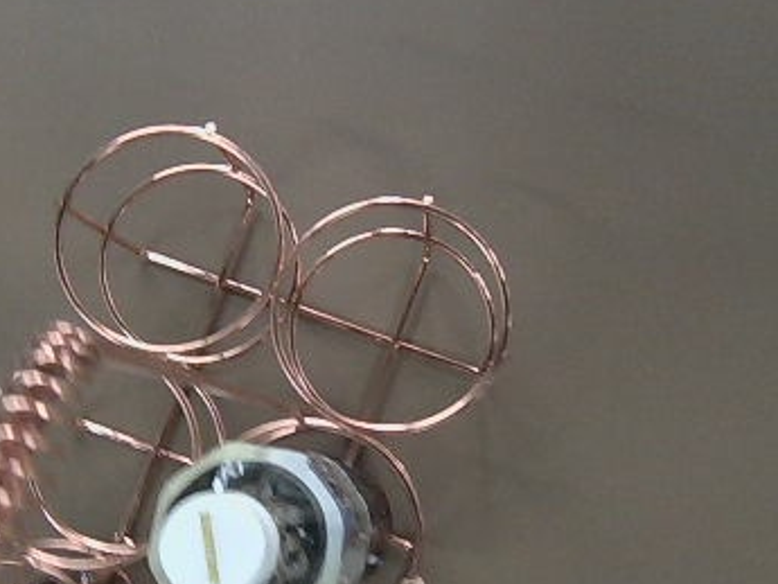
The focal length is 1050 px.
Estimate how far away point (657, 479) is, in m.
0.459
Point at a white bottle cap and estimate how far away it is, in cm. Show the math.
Pixel: (215, 546)
Endpoints: (154, 549), (278, 549)
Apparent size = 278 - 154 = 124 px
Physical size: about 3.8 cm
Depth = focal length * physical size / apparent size = 1050 * 3.8 / 124 = 32.2 cm
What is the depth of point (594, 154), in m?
0.471
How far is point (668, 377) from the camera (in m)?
0.462
